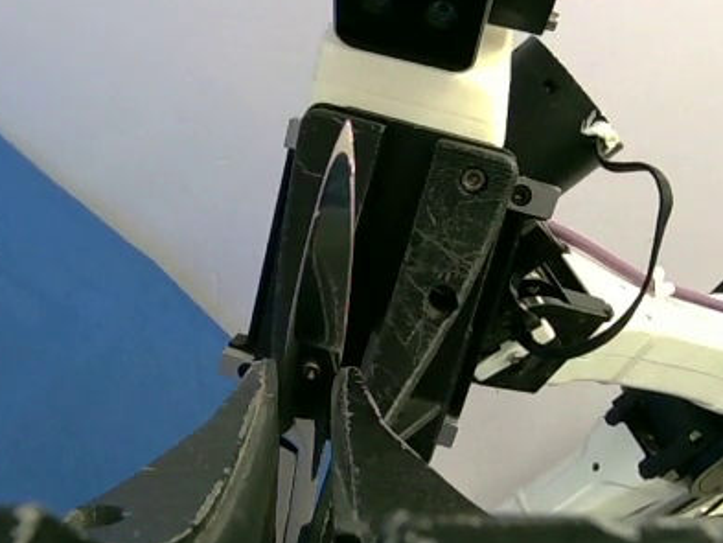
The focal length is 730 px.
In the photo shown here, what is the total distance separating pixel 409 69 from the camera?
0.214 meters

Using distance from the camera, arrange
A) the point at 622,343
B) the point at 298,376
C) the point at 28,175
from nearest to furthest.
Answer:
the point at 298,376 → the point at 622,343 → the point at 28,175

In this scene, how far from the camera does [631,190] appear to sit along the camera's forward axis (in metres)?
0.771

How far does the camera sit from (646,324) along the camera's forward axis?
1.221ft

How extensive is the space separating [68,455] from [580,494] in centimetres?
39.9

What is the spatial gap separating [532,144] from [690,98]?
21.37 inches

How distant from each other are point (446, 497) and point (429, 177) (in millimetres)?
125

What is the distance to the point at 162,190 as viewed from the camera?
0.860 metres

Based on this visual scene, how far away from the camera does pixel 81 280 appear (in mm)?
732

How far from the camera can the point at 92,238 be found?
0.800 meters

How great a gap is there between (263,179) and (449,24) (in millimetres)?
658

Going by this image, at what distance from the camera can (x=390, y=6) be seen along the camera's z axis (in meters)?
0.200

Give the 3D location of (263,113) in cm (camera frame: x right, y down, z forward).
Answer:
(-11.0, -17.7, 81.2)

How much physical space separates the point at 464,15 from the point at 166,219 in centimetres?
72.7

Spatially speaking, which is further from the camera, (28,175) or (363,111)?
(28,175)

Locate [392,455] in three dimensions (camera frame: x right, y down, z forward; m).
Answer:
(0.004, 0.024, 0.094)

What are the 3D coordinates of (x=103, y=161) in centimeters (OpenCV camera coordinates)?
(-30.6, -13.1, 85.2)

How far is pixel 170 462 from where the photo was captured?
0.090m

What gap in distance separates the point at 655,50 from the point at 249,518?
0.746 meters

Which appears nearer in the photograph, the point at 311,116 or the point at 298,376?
the point at 298,376

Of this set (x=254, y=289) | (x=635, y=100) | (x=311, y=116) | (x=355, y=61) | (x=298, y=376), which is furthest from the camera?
(x=254, y=289)

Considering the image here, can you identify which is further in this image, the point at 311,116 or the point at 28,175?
the point at 28,175

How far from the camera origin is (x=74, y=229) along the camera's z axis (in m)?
0.791
